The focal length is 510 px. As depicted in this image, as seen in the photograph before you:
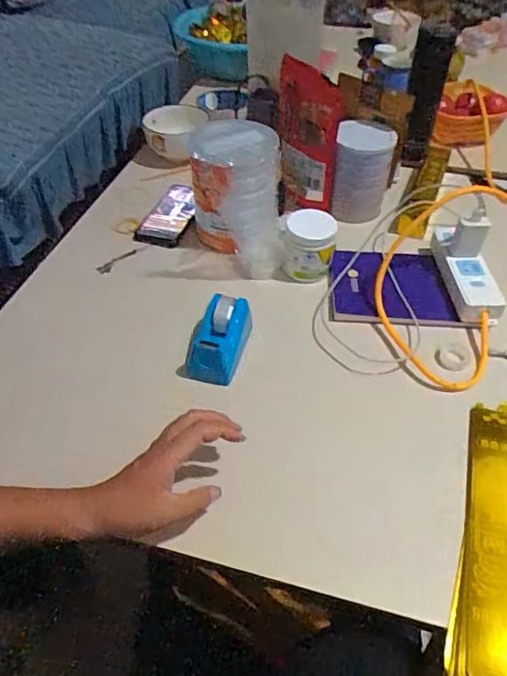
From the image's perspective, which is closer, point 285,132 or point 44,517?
point 44,517

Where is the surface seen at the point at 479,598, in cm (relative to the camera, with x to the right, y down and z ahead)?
(20.3, 23.5, 46.3)

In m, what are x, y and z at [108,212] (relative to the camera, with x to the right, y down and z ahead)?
(-0.247, -0.214, 0.875)

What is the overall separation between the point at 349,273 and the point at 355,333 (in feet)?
0.36

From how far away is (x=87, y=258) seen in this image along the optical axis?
2.586ft

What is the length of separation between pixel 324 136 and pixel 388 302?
290 mm

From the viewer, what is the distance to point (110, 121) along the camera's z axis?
1.51 m

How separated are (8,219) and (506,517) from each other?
129.2 centimetres

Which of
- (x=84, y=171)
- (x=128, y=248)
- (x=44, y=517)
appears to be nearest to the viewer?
(x=44, y=517)

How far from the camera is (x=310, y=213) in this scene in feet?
2.45

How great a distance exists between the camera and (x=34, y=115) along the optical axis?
4.780 ft

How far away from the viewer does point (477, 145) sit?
105.6cm

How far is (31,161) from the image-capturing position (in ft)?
4.45

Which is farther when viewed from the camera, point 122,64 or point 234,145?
point 122,64

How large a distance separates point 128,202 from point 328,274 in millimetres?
385

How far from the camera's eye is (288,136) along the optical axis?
0.84 meters

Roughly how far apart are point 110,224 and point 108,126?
2.648 feet

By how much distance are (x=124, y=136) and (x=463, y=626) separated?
1.48 metres

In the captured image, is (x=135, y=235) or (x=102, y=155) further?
(x=102, y=155)

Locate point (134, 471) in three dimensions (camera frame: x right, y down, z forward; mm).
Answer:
(-110, 123, 475)

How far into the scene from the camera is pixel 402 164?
1.02 metres

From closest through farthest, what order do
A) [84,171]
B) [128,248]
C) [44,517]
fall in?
[44,517] → [128,248] → [84,171]

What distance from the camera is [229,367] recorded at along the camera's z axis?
2.034 feet
